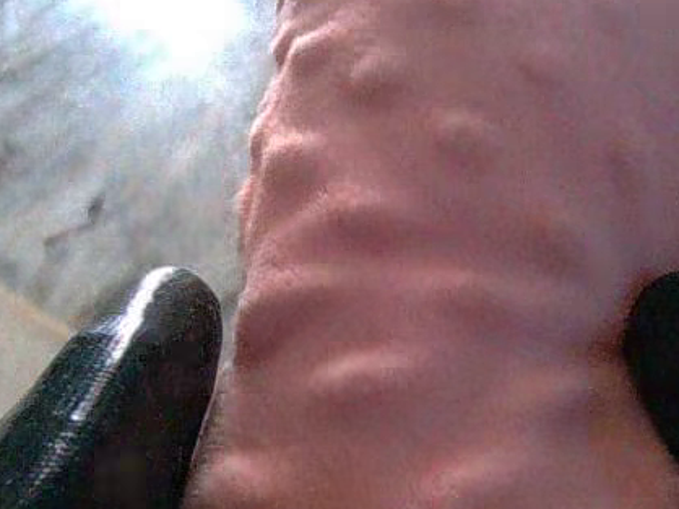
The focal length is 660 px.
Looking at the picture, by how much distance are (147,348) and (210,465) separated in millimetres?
16

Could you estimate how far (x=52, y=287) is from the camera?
0.446 meters

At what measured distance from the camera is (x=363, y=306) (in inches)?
3.44

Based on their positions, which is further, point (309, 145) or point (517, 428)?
point (309, 145)

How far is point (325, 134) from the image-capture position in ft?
0.329

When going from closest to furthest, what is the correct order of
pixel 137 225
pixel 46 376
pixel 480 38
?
pixel 46 376 → pixel 480 38 → pixel 137 225

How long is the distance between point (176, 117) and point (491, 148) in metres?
0.504

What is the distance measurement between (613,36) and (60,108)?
0.524m

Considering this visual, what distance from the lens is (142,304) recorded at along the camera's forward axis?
0.090 meters

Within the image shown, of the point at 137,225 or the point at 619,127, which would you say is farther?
the point at 137,225

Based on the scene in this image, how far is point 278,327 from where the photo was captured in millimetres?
90

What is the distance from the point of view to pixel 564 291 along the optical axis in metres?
0.090

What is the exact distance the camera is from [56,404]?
6.9 centimetres

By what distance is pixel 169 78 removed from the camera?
59.0cm

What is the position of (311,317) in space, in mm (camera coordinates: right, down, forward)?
(-4, 8, 89)

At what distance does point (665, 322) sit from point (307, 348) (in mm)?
50

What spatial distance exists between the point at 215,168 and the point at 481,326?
473 mm

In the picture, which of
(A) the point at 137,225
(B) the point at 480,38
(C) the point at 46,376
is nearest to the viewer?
(C) the point at 46,376

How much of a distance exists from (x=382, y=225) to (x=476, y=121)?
0.021 m

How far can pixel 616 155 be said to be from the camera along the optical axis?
0.094m

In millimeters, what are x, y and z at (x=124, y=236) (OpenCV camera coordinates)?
(-150, -12, 481)

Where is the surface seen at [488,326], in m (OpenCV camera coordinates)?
(0.019, 0.009, 0.085)
